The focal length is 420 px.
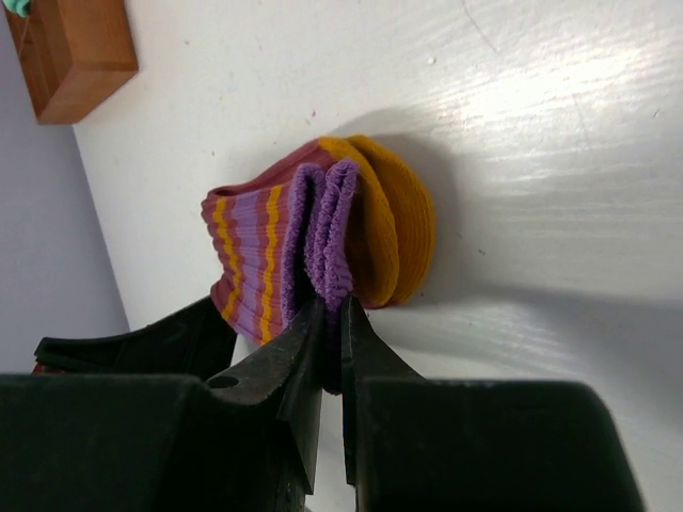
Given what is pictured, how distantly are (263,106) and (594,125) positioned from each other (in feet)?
0.57

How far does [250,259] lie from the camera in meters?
0.20

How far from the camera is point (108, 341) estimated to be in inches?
9.23

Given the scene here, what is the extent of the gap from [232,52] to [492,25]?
16.9 cm

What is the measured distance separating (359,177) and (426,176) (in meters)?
0.03

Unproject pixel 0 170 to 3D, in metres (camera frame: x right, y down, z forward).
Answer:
(-0.536, -0.128, 0.636)

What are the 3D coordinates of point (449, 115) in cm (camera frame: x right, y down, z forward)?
(3.5, -4.8, 14.5)

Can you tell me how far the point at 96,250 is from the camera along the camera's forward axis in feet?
2.37

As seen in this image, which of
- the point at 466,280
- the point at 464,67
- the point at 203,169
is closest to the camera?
the point at 464,67

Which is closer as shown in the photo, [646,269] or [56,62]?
[646,269]

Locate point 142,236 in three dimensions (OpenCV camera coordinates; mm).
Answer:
(-249, -21, 501)

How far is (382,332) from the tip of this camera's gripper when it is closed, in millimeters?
61

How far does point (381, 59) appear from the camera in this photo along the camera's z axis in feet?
0.53

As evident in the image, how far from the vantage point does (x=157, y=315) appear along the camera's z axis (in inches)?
21.33

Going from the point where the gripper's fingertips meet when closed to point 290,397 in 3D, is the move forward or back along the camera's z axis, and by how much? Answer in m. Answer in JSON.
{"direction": "back", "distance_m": 0.082}

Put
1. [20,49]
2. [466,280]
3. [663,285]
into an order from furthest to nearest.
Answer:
[20,49] → [466,280] → [663,285]

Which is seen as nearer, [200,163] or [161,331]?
[161,331]

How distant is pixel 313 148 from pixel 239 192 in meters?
0.07

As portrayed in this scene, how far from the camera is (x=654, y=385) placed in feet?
0.39

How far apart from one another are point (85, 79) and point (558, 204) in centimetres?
41.8

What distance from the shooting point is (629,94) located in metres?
0.10

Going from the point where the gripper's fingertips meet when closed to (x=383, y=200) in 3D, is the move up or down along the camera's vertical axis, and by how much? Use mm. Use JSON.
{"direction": "up", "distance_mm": 36}

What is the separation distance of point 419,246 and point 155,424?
0.13m

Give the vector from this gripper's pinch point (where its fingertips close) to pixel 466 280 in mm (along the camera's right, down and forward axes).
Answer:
(49, -9, 8)

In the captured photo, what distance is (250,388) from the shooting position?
0.229 ft

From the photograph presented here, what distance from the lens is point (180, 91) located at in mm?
312

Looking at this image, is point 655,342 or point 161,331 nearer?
point 655,342
